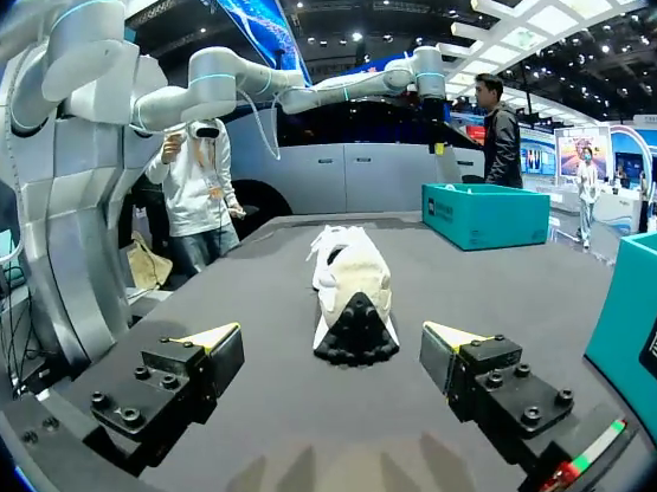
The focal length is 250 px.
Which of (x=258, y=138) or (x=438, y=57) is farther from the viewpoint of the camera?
(x=258, y=138)

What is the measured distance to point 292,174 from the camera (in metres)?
2.670

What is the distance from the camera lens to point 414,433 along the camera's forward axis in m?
0.148

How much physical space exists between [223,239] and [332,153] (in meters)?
1.706

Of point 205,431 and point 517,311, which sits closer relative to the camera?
point 205,431

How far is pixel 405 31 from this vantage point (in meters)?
3.155

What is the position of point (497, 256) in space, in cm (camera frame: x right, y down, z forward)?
(38.8, 2.6, 48.1)

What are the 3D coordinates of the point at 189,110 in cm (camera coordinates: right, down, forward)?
(-33.3, -32.1, 46.9)

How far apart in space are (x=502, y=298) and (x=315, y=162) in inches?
100.19

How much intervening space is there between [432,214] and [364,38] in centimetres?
441.9

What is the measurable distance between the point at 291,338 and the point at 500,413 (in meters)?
0.274

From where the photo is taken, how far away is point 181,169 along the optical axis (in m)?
1.088

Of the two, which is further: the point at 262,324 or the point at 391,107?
the point at 391,107

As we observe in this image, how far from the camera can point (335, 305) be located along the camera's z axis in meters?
0.231

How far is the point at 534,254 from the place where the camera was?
0.451 meters

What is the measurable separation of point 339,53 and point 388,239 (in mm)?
4385

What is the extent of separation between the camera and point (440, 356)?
8.9 centimetres

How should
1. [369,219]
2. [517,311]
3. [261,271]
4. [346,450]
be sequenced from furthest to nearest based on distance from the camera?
[369,219] > [261,271] > [517,311] > [346,450]

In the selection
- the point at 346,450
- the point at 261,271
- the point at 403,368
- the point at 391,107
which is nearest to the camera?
the point at 346,450

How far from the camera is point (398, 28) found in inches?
123.13

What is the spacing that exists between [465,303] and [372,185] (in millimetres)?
2444

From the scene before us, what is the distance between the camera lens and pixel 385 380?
0.703 ft

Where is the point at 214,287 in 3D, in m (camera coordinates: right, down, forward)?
(-0.218, 0.081, 0.442)
